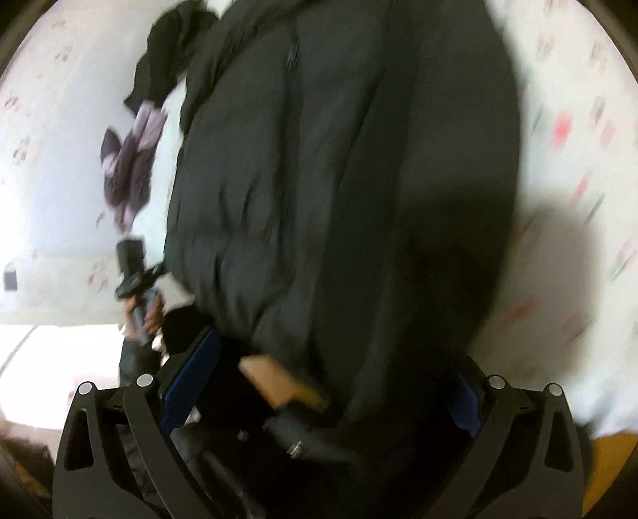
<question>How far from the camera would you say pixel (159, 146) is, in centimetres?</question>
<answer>Its depth is about 58 cm.</answer>
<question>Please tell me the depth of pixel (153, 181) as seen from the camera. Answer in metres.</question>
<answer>Its depth is about 0.60 m.</answer>
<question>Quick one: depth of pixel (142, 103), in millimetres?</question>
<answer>The depth is 657 mm.</answer>
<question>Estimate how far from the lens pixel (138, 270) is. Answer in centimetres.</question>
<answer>I'd say 38 cm.</answer>
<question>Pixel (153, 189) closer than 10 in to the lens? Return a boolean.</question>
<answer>false</answer>
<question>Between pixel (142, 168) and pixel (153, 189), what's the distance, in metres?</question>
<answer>Close to 0.08 m.</answer>
